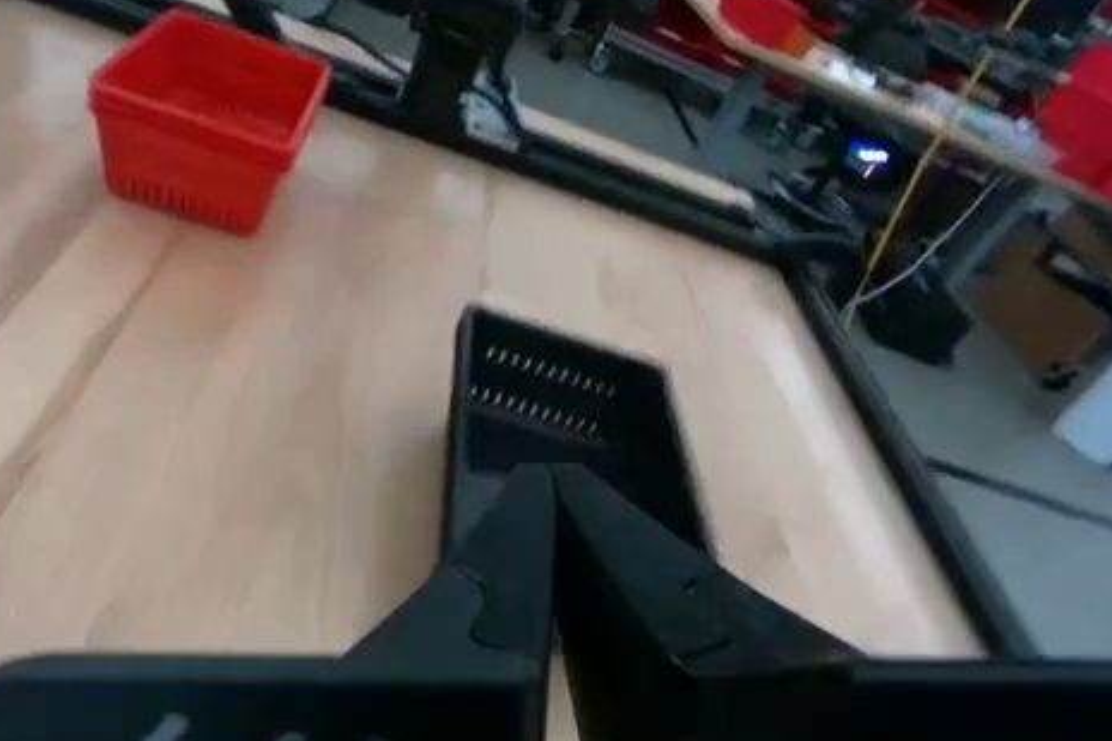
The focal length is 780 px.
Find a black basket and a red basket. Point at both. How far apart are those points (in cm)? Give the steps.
Black basket: at (559, 401), depth: about 40.6 cm
Red basket: at (204, 94), depth: about 52.6 cm
Offset in the image plane: about 30.4 cm
Depth offset = 52.6 - 40.6 = 12.0 cm
Total distance = sqrt(offset in the image plane^2 + depth offset^2) = sqrt(30.4^2 + 12.0^2) = 32.7 cm
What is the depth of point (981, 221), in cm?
294.5
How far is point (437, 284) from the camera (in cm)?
50.6
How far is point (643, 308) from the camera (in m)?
0.58
